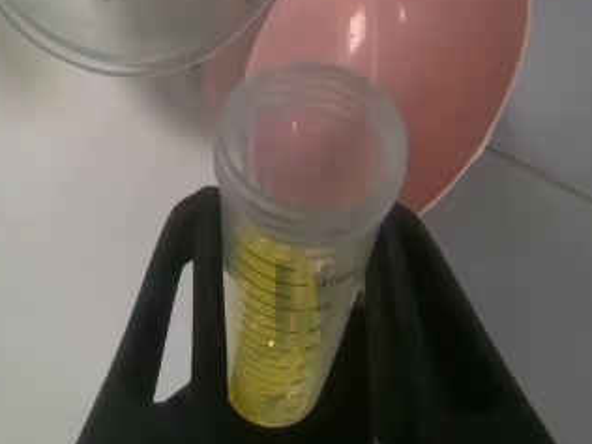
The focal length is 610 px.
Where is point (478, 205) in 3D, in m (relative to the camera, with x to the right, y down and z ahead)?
(0.148, -0.013, 0.515)

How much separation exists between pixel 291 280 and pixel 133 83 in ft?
0.556

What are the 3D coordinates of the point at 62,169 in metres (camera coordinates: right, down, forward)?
(-0.100, -0.023, 0.254)

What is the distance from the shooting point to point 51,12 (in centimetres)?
21.9

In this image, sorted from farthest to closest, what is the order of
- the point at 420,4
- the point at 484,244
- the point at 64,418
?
the point at 484,244
the point at 64,418
the point at 420,4

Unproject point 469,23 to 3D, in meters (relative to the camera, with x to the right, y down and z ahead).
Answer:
(0.078, -0.090, 0.286)

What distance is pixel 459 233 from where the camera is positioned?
55.2cm

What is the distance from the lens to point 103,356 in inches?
12.74

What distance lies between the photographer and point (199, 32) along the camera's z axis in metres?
0.261

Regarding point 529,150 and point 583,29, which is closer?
point 583,29

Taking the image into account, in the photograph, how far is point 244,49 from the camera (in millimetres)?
205

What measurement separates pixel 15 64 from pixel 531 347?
47.8cm

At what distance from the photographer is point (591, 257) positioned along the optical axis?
444mm

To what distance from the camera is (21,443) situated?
31.9cm

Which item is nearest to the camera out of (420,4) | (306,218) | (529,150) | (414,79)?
(306,218)

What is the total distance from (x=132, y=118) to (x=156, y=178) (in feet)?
0.115

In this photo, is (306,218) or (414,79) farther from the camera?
(414,79)

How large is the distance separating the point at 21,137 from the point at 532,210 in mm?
370

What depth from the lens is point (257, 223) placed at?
10.8cm

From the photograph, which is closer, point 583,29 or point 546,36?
point 583,29

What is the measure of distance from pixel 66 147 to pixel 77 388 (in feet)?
0.479

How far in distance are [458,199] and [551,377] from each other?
173mm

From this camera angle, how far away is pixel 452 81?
0.302 meters
